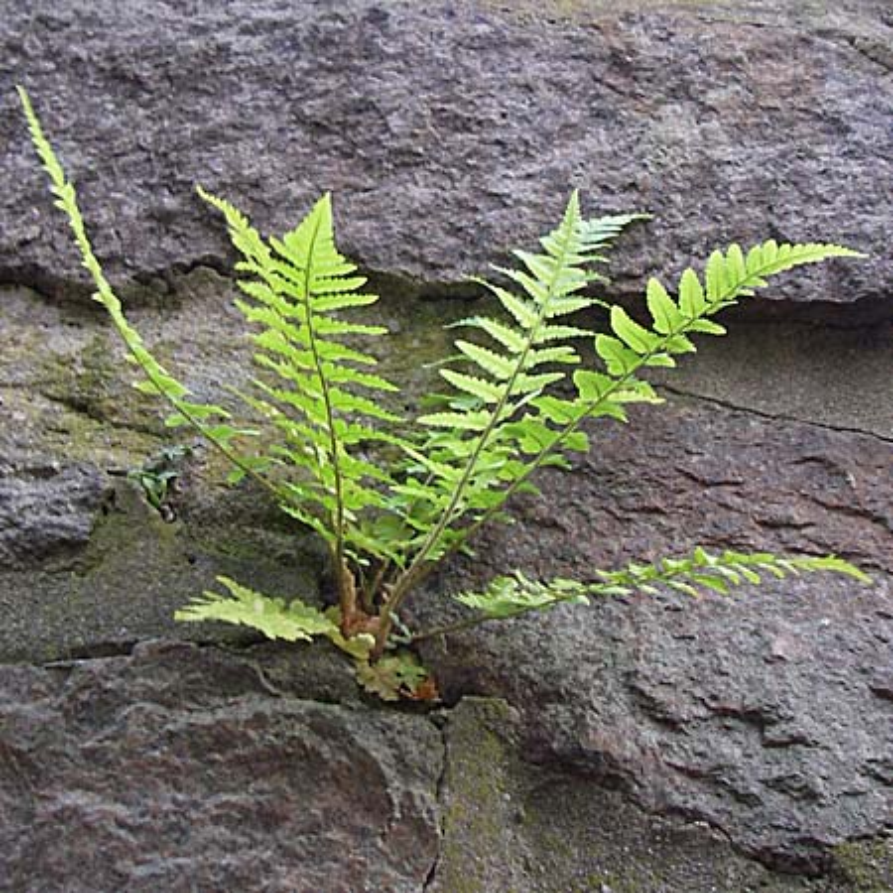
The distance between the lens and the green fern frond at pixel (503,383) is 75 centimeters.
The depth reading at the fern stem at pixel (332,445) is 74 centimeters.
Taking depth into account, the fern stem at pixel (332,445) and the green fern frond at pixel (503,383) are 7 centimeters apart.
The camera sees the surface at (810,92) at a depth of 97 centimeters.
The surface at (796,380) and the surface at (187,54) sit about 36 centimeters from each other.
